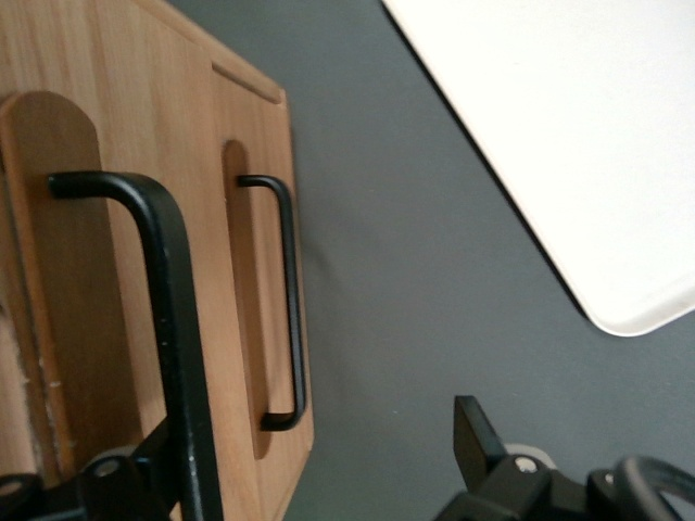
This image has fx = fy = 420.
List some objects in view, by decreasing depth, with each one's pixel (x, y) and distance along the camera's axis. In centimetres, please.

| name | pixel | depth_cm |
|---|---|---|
| white plastic tray | [584, 111] | 33.6 |
| wooden cabinet | [165, 101] | 18.1 |

